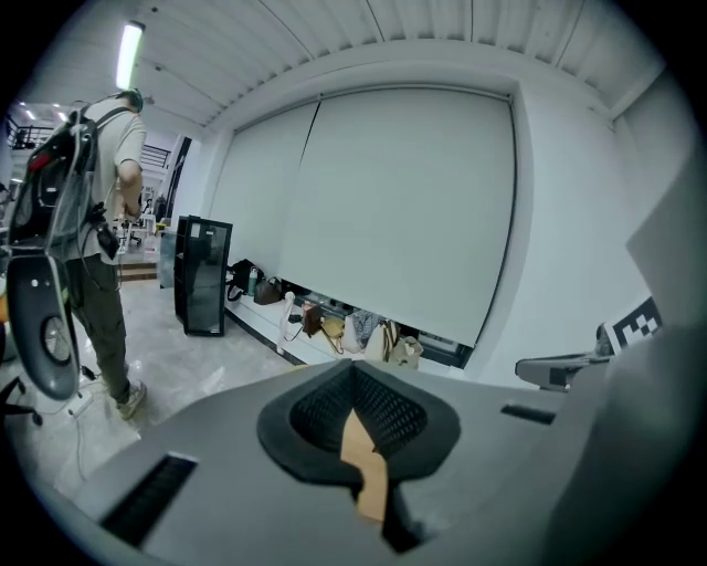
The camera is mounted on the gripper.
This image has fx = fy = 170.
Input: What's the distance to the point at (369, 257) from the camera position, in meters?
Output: 1.177 m
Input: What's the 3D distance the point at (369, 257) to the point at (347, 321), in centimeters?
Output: 47.3 cm
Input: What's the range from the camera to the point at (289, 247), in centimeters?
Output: 144.6 cm
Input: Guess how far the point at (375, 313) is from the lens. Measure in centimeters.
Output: 116.7 cm
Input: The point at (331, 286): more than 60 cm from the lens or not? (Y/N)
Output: Y
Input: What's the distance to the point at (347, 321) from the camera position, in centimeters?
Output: 104.3 cm
